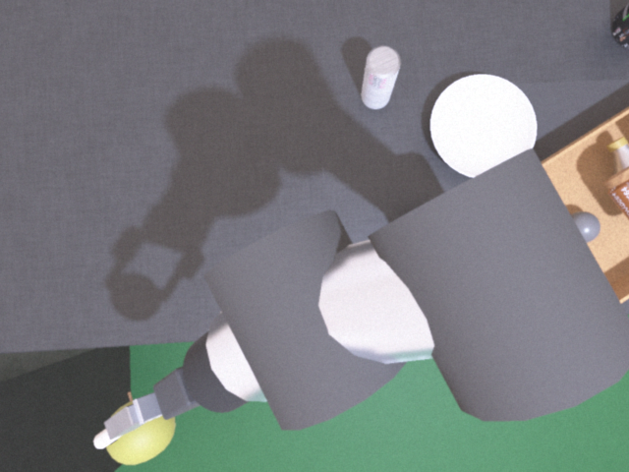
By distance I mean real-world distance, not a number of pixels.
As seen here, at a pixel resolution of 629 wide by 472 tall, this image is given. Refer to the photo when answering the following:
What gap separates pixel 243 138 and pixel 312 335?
0.584m

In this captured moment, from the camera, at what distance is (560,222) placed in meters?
0.197

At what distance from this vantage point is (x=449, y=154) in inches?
28.63

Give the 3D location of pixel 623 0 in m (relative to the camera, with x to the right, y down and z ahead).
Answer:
(0.594, -0.452, 0.745)

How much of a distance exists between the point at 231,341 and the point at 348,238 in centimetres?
11.2

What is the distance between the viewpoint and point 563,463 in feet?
4.816

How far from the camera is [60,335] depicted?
0.758m

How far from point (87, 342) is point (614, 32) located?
1.125 metres

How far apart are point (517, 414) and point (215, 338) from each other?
0.677 ft

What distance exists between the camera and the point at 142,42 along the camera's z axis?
31.00 inches

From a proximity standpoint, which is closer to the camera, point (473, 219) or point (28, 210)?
point (473, 219)

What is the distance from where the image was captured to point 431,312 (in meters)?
0.214

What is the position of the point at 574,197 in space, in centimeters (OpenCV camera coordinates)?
(48.0, -7.2, 72.2)

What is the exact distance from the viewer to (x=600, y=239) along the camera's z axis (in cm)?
71.4

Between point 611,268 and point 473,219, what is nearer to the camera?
point 473,219

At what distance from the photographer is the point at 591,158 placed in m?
0.725
